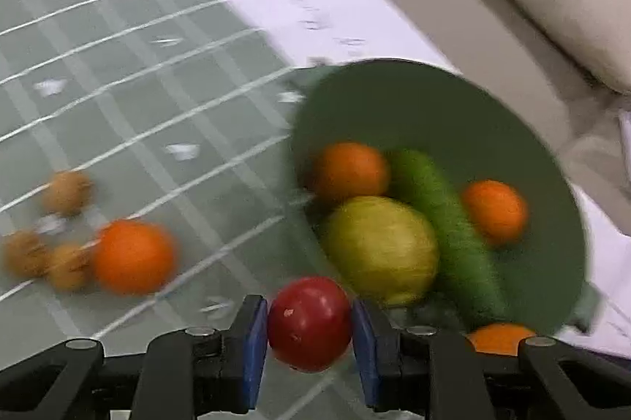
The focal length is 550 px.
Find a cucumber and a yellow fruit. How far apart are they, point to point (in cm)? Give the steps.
Cucumber: at (469, 280), depth ≈ 30.4 cm
Yellow fruit: at (379, 244), depth ≈ 28.2 cm
Offset in the image plane ≈ 6.0 cm
Depth offset = 30.4 − 28.2 = 2.2 cm
Total distance = √(offset in the image plane² + depth offset²) = √(6.0² + 2.2²) = 6.4 cm
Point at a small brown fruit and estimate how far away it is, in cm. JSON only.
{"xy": [22, 250], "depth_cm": 25.1}
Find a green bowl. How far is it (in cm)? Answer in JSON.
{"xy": [384, 101], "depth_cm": 35.3}
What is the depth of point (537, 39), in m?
0.587
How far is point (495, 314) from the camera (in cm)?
29.1
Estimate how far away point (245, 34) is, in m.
0.429
